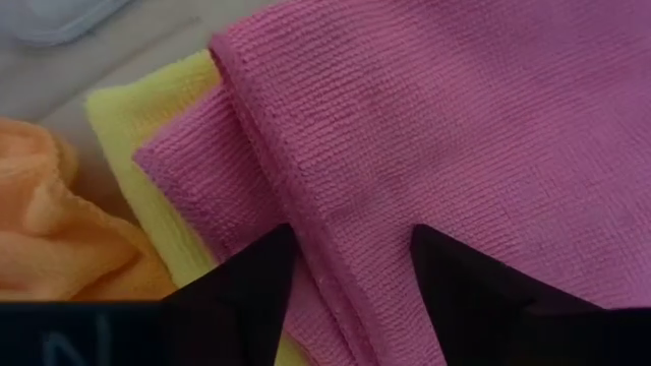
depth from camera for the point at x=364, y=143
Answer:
About 9.5cm.
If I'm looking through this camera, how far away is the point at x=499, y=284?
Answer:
About 6.6cm.
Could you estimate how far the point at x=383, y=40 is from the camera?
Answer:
About 9.6cm.
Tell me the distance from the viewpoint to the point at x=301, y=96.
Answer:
About 8.8cm.
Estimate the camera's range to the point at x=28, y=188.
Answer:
About 9.4cm.
